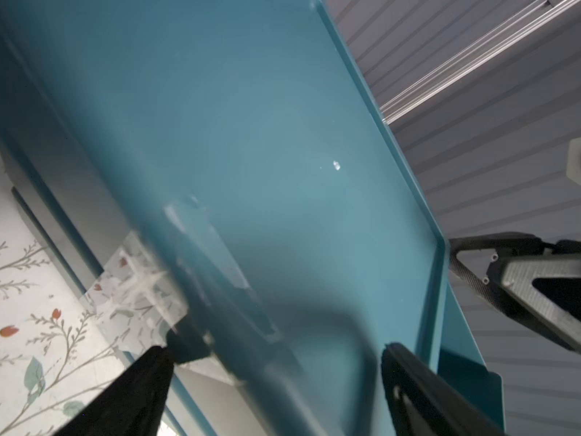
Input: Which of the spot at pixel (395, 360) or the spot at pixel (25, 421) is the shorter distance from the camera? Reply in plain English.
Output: Checking the spot at pixel (395, 360) against the spot at pixel (25, 421), the one with less depth is the spot at pixel (395, 360).
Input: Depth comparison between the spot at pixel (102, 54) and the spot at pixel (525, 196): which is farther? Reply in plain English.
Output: Between the spot at pixel (102, 54) and the spot at pixel (525, 196), the more distant from the lens is the spot at pixel (525, 196).
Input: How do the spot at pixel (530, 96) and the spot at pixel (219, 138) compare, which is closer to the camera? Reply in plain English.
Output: Looking at the spot at pixel (530, 96) and the spot at pixel (219, 138), the camera sits closer to the spot at pixel (219, 138).
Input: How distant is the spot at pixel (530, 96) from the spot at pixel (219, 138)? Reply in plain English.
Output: The spot at pixel (219, 138) and the spot at pixel (530, 96) sit about 686mm from each other.
